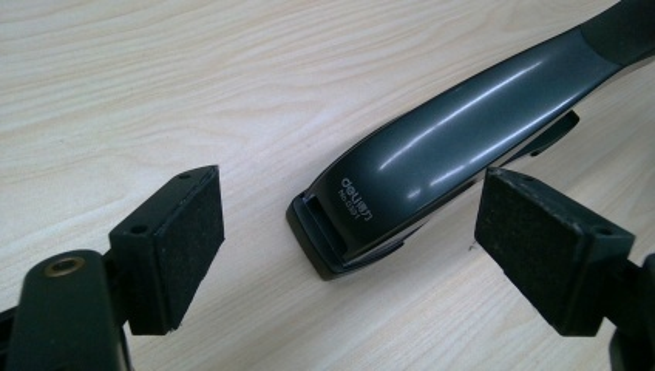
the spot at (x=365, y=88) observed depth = 23.6 cm
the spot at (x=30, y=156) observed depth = 17.0 cm
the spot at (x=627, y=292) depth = 6.4 cm
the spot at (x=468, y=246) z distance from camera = 20.1 cm
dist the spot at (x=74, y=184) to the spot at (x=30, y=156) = 2.8 cm
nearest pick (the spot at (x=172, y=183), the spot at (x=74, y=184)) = the spot at (x=172, y=183)
